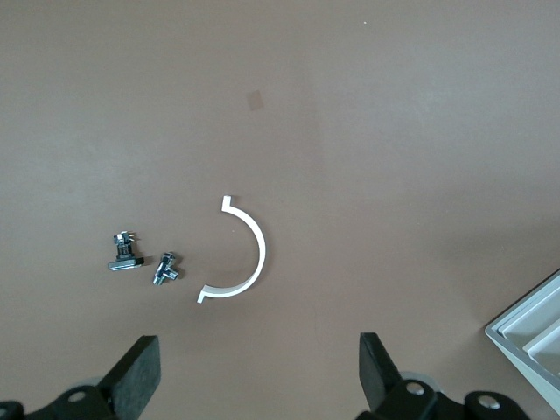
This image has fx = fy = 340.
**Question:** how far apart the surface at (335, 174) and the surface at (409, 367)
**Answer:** ~37.4cm

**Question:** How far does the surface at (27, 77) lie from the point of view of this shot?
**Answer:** ~57.1cm

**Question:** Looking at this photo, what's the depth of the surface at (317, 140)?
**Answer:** ~56.6cm

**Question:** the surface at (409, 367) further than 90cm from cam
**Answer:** No

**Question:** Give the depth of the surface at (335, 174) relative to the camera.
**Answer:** ~57.2cm

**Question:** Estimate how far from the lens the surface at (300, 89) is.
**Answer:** ~55.6cm

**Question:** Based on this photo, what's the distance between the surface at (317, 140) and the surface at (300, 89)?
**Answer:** ~8.7cm

